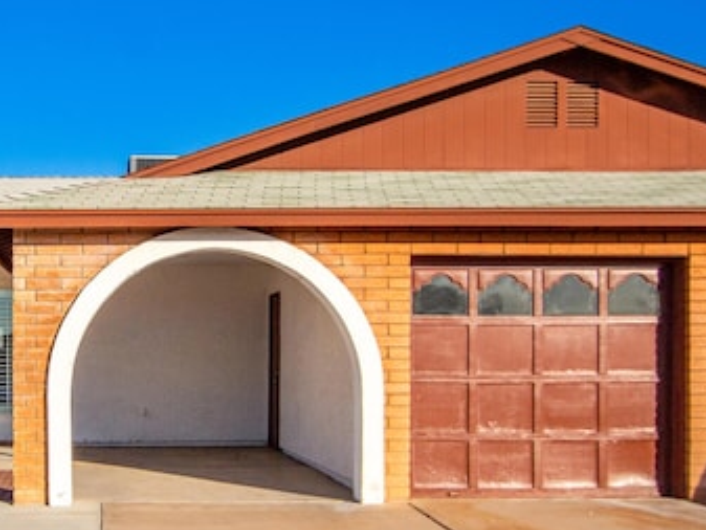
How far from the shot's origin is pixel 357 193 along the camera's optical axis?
40.9 ft

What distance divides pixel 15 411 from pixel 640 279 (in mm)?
6439

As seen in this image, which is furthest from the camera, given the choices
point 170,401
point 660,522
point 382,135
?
point 170,401

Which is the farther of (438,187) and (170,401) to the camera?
(170,401)

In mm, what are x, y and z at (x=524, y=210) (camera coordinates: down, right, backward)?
(-529, 1651, -11736)

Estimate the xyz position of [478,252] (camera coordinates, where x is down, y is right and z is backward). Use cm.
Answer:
(-13, 126, -1222)

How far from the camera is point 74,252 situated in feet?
38.1

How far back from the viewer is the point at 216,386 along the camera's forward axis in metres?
17.4

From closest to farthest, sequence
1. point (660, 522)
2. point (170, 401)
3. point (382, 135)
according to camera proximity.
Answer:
1. point (660, 522)
2. point (382, 135)
3. point (170, 401)

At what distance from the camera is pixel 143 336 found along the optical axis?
17322 millimetres

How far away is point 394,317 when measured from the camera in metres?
12.1

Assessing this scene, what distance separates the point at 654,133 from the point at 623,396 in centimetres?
333

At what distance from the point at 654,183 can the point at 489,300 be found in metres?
2.43

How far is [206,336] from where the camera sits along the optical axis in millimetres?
17389

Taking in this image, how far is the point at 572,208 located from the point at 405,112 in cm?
285

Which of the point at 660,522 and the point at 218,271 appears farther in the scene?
the point at 218,271

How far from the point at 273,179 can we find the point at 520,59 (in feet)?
10.2

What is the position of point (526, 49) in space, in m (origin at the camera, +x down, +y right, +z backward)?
(-2.44, 1.96, -13.64)

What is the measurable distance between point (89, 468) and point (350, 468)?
3652 mm

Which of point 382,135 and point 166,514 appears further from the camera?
point 382,135

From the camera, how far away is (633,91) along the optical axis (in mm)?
14103

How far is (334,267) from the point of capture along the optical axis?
1197 centimetres

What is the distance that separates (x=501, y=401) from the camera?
12508 millimetres
